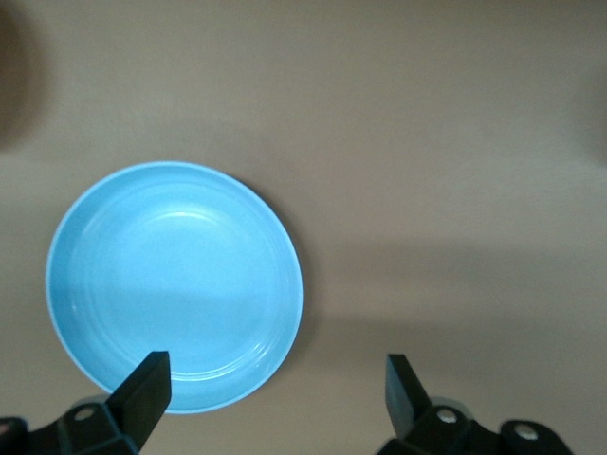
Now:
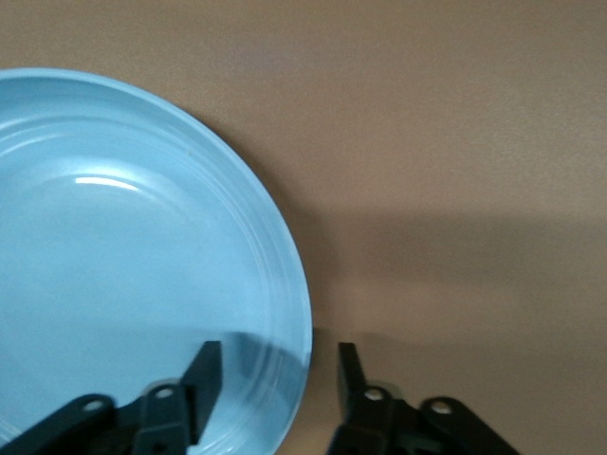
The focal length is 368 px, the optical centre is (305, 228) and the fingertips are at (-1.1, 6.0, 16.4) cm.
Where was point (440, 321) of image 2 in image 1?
[381, 306]
